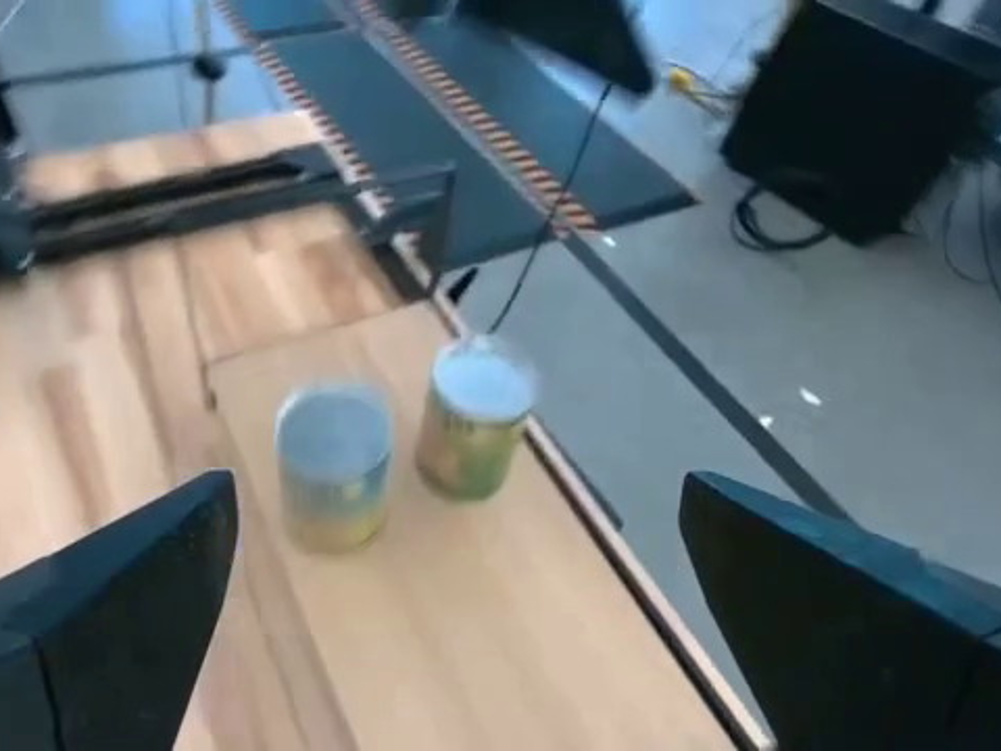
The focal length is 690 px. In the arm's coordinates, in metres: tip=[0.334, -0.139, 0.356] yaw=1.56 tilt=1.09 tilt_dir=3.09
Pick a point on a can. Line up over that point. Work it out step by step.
Can: at (482, 378)
Where the gripper would land: below the picture
Gap right in the picture ≈ 0.054 m
Gap up in the picture ≈ 0.225 m
Picture right, in the arm's axes = (cos(yaw), sin(yaw)) = (cos(1.56), sin(1.56)) = (0.011, 1.000)
Picture up, in the arm's axes = (-sin(yaw), cos(yaw)) = (-1.000, 0.011)
Move = gap right × picture right + gap up × picture up = 0.054 × (0.011, 1.000) + 0.225 × (-1.000, 0.011) = (-0.224, 0.056) m
Goal = tip + move = (0.334, -0.139) + (-0.224, 0.056) = (0.110, -0.083) m
Length of the move = √((-0.224)² + 0.056²) = 0.231 m
Lined up before the move (within 0.02 m)? 0.231 ≥ 0.02, so no
